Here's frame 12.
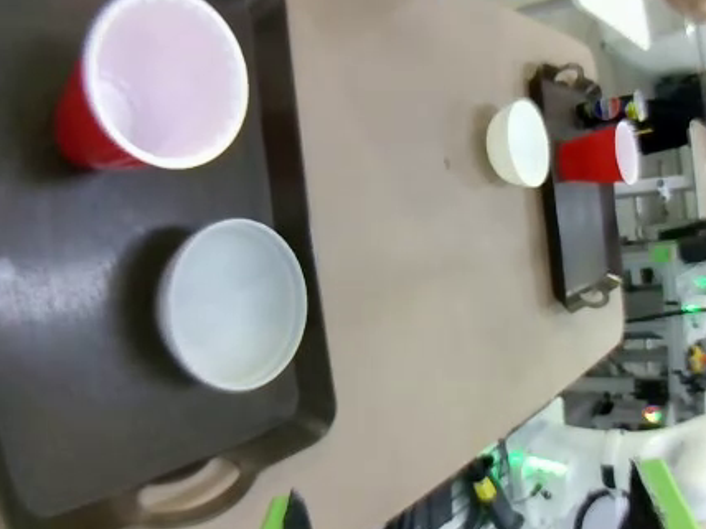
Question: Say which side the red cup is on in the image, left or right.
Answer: right

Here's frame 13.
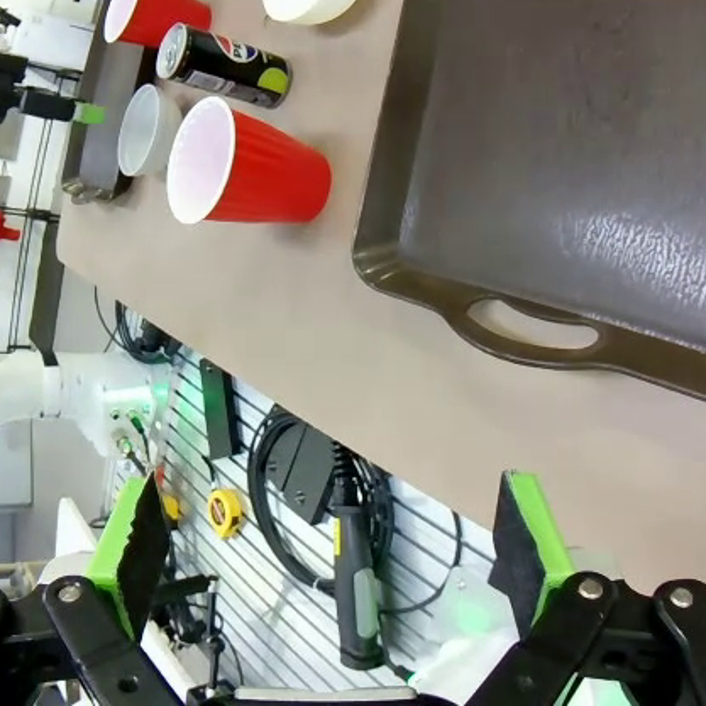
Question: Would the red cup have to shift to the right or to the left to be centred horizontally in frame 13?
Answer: right

